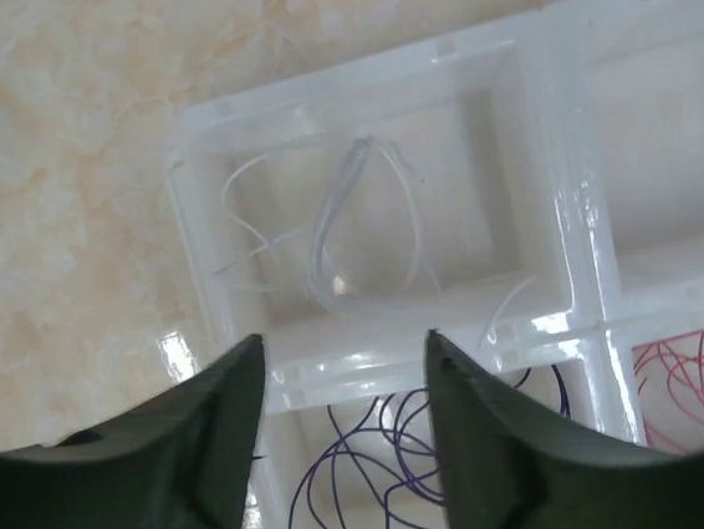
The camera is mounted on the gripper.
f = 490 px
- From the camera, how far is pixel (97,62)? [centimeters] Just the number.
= 28.0
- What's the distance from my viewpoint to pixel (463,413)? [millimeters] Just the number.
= 102
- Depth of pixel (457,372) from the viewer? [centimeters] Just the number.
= 10.9
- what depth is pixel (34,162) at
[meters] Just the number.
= 0.293
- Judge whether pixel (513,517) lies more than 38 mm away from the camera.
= Yes.
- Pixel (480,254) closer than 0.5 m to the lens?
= Yes.
